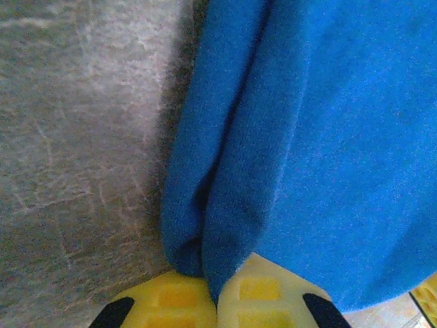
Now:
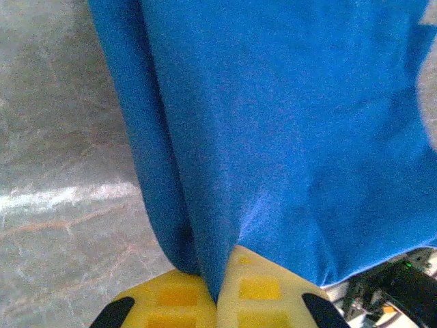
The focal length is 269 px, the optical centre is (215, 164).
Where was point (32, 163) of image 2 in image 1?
out of view
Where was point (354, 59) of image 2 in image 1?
hidden
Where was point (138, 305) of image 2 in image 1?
on the gripper
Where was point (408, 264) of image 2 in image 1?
out of view
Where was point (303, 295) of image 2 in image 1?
on the gripper
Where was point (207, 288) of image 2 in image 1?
on the gripper
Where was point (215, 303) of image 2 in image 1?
on the gripper
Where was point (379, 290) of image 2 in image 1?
out of view
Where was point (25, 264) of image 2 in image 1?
out of view
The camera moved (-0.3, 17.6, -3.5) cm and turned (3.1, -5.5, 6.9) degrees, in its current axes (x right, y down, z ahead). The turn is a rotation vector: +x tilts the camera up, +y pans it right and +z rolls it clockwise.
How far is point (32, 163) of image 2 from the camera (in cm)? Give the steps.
In image 1: out of view, so can't triangulate
Depth by eye ≈ 12.2 cm
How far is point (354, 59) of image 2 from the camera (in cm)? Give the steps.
In image 1: hidden, so can't triangulate
Depth by eye ≈ 20.2 cm
